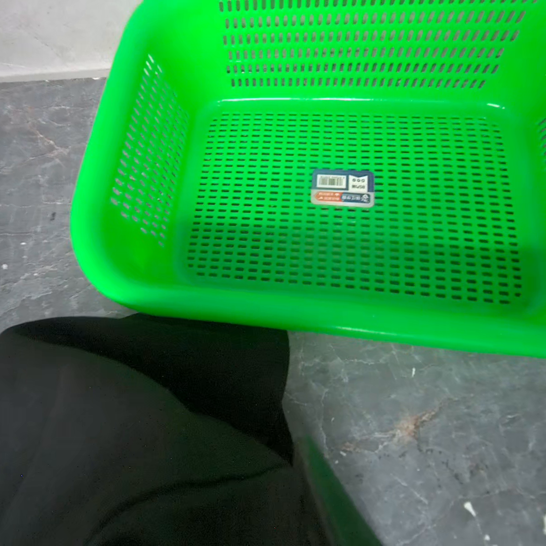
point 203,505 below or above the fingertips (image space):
below
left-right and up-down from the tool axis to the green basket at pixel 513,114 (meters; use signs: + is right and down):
[0.232, -0.084]
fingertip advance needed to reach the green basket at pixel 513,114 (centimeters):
23.5
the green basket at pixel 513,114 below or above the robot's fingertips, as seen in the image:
above
